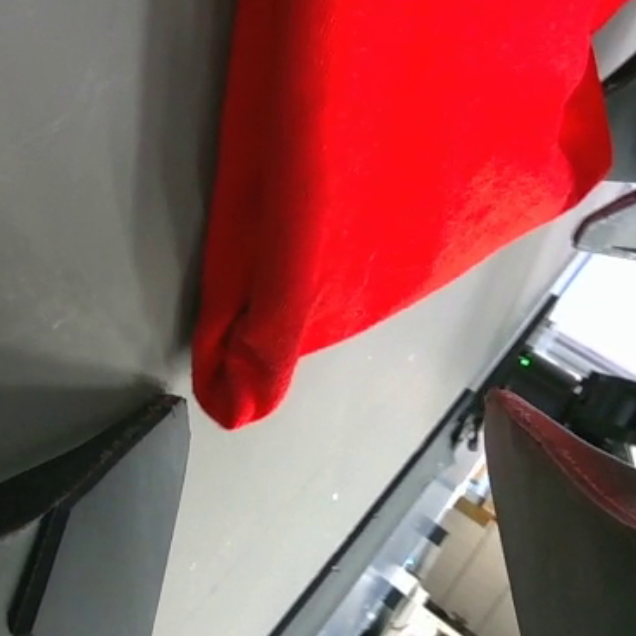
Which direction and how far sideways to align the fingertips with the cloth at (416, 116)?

1.6 centimeters right

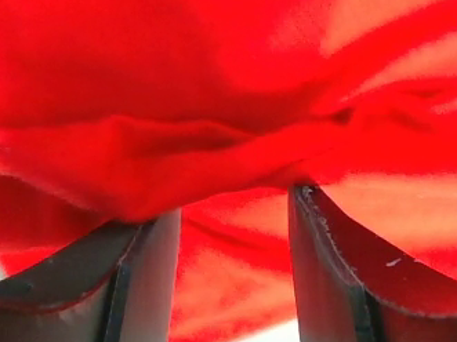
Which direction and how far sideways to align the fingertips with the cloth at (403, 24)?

4.2 centimeters right

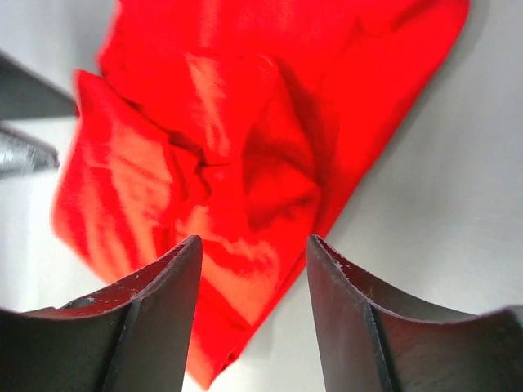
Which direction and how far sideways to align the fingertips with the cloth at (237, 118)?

0.9 centimeters left

